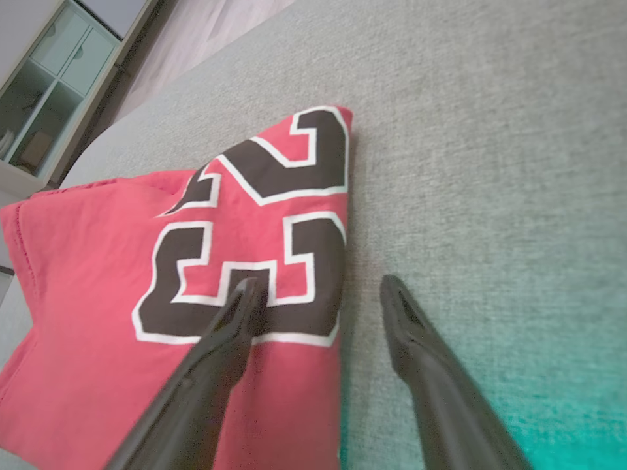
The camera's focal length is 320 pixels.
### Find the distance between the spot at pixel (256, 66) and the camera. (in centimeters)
approximately 22.3 centimeters

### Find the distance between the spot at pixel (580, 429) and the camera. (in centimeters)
approximately 6.1 centimeters

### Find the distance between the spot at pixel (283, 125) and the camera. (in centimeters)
approximately 12.6 centimeters

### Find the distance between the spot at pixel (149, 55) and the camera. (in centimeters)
approximately 210.4 centimeters

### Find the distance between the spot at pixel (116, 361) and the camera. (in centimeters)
approximately 10.9 centimeters

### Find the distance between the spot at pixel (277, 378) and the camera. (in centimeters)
approximately 8.6 centimeters

